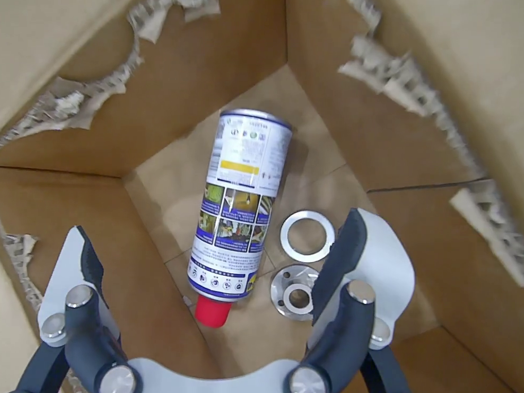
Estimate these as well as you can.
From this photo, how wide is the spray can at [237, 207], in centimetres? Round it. about 6 cm
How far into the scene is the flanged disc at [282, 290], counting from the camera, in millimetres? about 259 mm
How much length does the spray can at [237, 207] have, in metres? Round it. about 0.20 m
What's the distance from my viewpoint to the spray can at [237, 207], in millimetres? about 212 mm
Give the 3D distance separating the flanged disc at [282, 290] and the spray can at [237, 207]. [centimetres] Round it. about 11 cm
